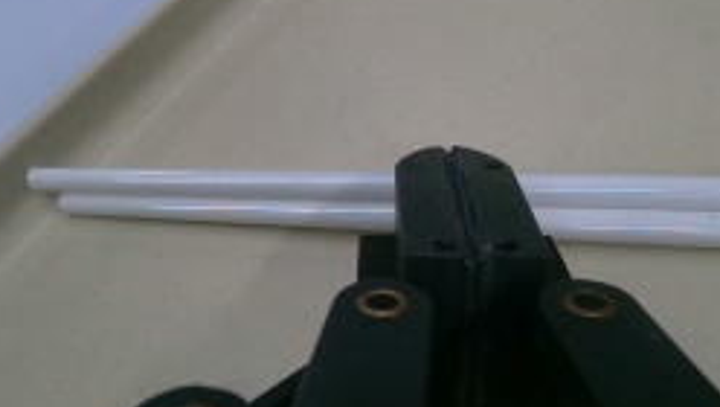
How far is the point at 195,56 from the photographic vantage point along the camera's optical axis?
0.13m

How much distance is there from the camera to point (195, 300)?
0.360 feet

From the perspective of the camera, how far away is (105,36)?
14.1 centimetres

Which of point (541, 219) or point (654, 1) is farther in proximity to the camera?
point (654, 1)

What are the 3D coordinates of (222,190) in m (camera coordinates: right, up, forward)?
(-0.025, 0.003, 0.117)

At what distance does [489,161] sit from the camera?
0.09 meters

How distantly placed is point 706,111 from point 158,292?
110 mm

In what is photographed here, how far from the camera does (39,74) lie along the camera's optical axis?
0.450 feet

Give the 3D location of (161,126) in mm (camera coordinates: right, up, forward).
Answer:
(-39, 15, 126)

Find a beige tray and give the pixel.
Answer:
(204, 36)

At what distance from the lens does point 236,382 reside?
0.10m

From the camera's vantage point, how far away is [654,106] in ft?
0.41

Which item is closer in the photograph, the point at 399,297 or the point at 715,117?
the point at 399,297

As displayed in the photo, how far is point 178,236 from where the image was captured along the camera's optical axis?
0.378ft

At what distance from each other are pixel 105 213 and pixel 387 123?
55 millimetres

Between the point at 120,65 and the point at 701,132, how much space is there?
0.12 metres

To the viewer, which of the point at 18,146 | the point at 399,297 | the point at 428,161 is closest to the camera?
the point at 399,297

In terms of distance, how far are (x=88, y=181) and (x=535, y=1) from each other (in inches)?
3.95
